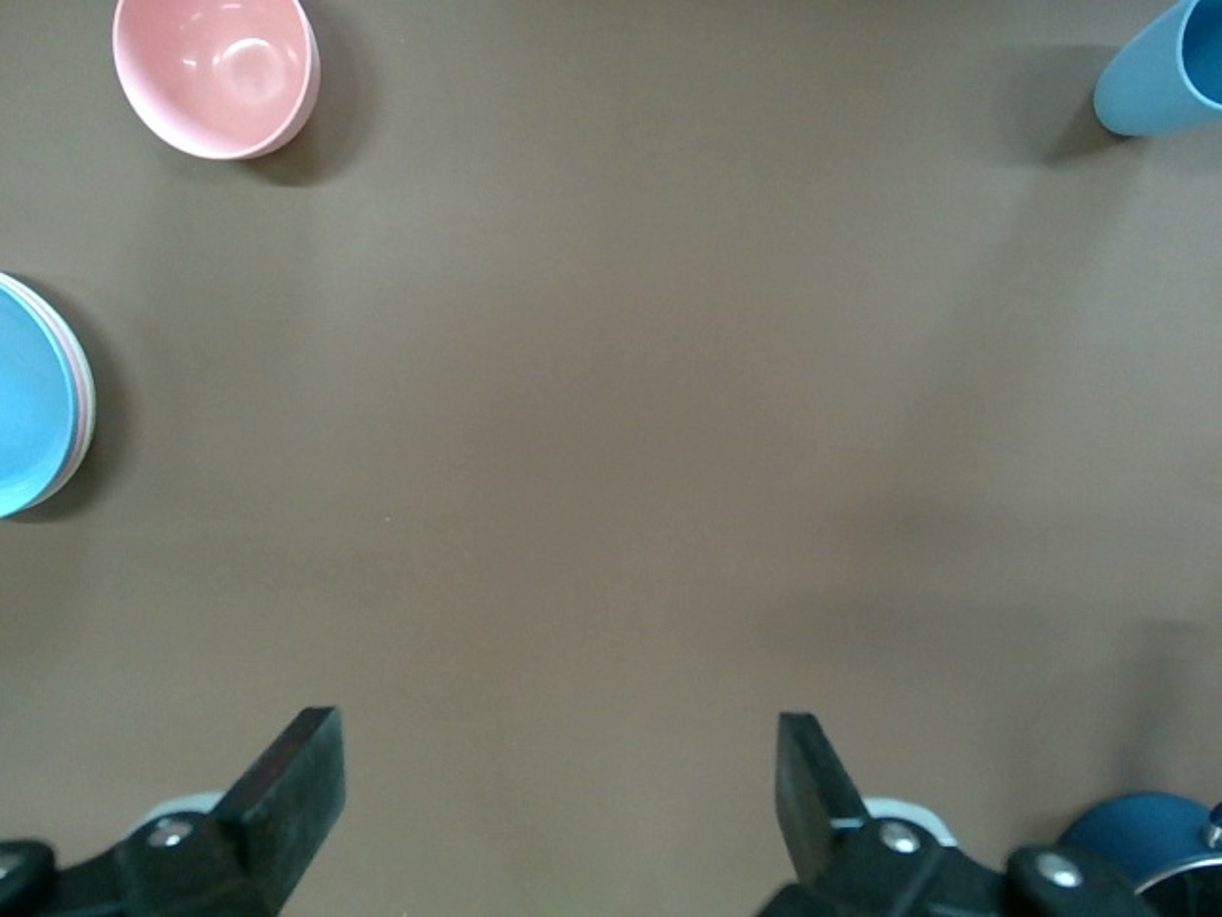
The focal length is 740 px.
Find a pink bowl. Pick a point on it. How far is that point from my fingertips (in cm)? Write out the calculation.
Where the fingertips would meet: pixel (567, 730), depth ~ 16.4 cm
Pink bowl: pixel (218, 75), depth ~ 53.0 cm
Forward = object depth - fingertip depth = 53.0 - 16.4 = 36.6 cm
Right of the fingertips ~ -27.7 cm
Down from the fingertips ~ -34.0 cm
Straight-line distance = sqrt(forward**2 + right**2 + down**2) = sqrt(36.6**2 + (-27.7)**2 + (-34.0)**2) = 57.1 cm
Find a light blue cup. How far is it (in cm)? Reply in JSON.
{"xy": [1159, 86], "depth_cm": 44.8}
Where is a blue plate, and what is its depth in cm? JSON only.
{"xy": [41, 402], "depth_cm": 57.7}
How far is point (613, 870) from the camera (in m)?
0.65
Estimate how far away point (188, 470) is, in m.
0.60
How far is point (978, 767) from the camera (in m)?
0.61
